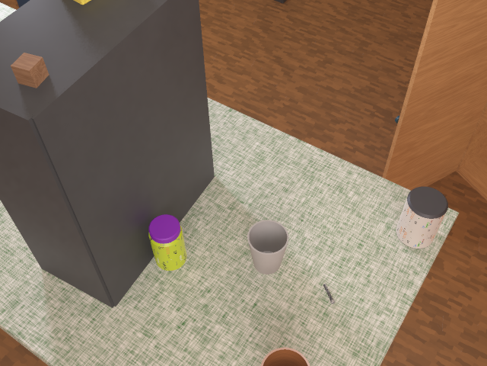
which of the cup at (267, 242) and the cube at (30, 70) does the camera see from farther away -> the cup
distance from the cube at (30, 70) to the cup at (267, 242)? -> approximately 55.9 cm
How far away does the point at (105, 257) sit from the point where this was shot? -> approximately 88.8 cm
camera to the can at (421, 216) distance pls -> approximately 97.8 cm
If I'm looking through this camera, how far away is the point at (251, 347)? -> approximately 93.8 cm
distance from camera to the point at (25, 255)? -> approximately 106.2 cm
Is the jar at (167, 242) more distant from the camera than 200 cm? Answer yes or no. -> no
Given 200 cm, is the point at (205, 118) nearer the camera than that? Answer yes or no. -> yes
